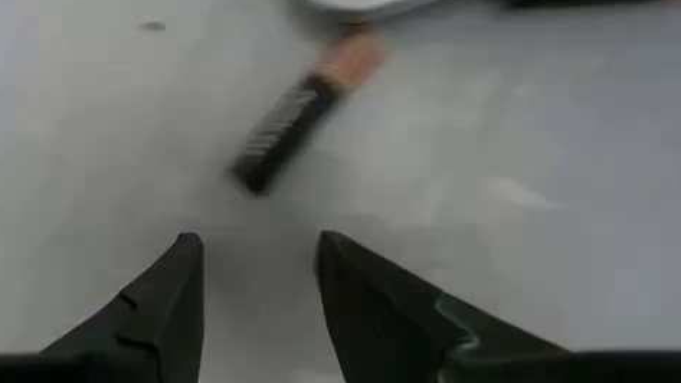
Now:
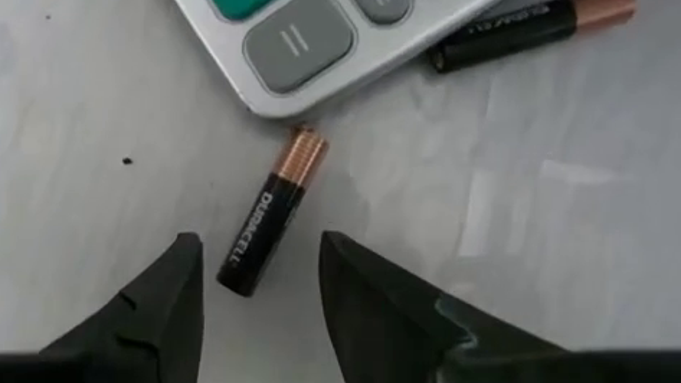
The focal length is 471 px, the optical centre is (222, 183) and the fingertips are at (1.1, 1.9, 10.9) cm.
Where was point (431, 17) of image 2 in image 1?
out of view
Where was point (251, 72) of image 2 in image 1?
out of view
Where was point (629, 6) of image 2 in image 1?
out of view
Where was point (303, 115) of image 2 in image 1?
[368, 13]
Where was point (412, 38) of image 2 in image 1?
out of view
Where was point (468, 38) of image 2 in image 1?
out of view
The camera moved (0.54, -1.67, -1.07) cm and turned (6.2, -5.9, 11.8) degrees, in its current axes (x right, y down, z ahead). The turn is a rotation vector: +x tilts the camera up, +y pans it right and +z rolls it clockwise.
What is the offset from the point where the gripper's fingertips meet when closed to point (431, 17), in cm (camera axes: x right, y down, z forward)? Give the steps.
In image 1: out of view, so can't triangulate
Depth by eye ≈ 10.4 cm
Right of the camera = (x - centre x) · depth / focal length = (431 - 222) · 10.4 / 471 = 4.6 cm
Down from the camera = (y - centre y) · depth / focal length = (17 - 183) · 10.4 / 471 = -3.7 cm
Offset = (right, down, depth) - fingertips = (4.6, -3.7, 10.4) - (1.1, 1.9, 10.9) = (3.5, -5.6, -0.5) cm
If I closed now, would that point be between the fingertips? no
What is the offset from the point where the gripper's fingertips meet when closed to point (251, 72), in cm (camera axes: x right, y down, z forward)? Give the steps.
In image 1: out of view, so can't triangulate
Depth by eye ≈ 11.2 cm
Right of the camera = (x - centre x) · depth / focal length = (251 - 222) · 11.2 / 471 = 0.7 cm
Down from the camera = (y - centre y) · depth / focal length = (72 - 183) · 11.2 / 471 = -2.6 cm
Offset = (right, down, depth) - fingertips = (0.7, -2.6, 11.2) - (1.1, 1.9, 10.9) = (-0.4, -4.5, 0.3) cm
If I closed now, would that point be between the fingertips? no
